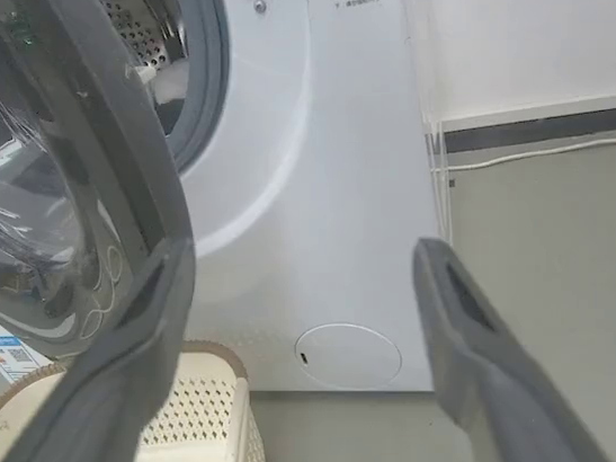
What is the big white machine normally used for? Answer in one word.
Washing
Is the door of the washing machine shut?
No, the washing machine's door is open.
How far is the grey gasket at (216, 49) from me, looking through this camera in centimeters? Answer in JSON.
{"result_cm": 42.0}
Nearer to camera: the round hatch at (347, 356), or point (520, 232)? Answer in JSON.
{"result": "round hatch at (347, 356)"}
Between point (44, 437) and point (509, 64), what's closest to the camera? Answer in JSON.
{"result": "point (44, 437)"}
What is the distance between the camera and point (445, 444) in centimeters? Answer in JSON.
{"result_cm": 59.3}
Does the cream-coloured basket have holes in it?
Yes, the cream-coloured basket has many small holes.
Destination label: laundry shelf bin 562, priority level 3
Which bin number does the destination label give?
Bin 562
